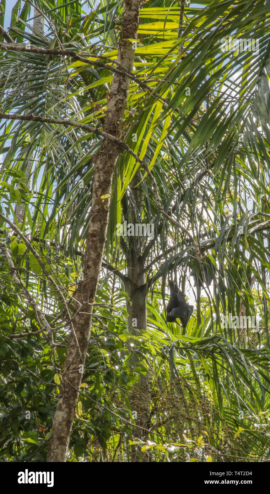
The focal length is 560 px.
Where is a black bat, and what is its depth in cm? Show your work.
Pixel: (177, 306)
Edges: (172, 281), (183, 327)
Size in the image = sqrt((183 - 172)^2 + (327 - 281)^2) = 47 px
Physical size ≈ 27.0 cm
Distance = focal length * physical size / size in the image = 560 * 27.0 / 47 = 321.7 cm
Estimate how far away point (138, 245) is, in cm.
323.8
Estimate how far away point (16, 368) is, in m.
2.309
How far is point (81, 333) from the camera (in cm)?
200.4
